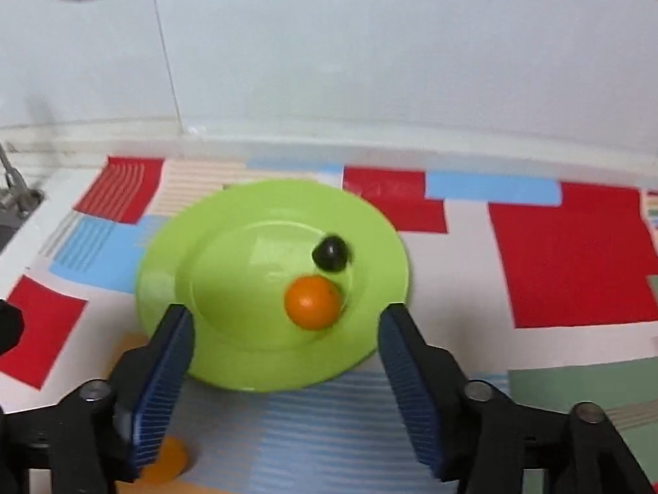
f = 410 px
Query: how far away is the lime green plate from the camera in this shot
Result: 32.9 cm
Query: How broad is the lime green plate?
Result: 21.7 cm
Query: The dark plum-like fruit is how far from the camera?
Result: 31.3 cm
